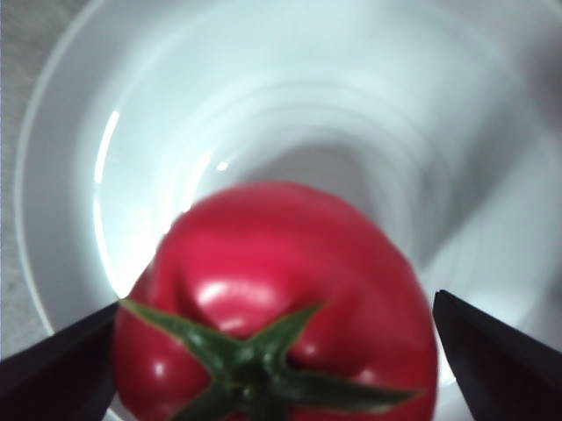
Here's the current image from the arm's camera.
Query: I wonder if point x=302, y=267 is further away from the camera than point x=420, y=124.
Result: no
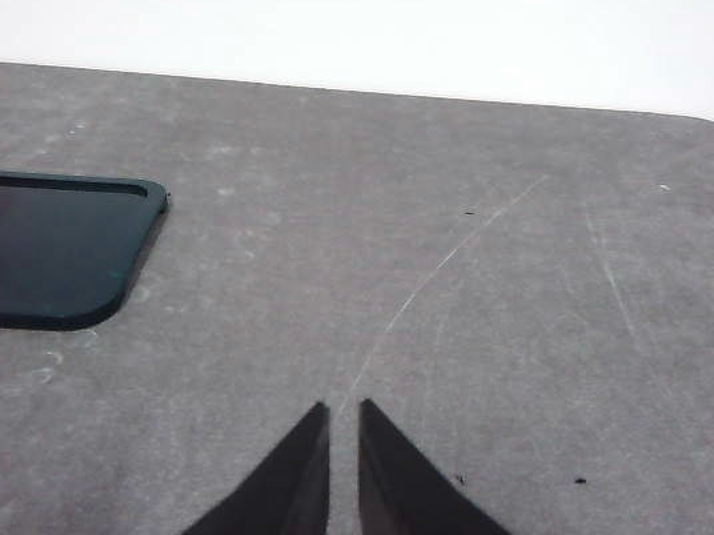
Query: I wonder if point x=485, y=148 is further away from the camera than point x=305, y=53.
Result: no
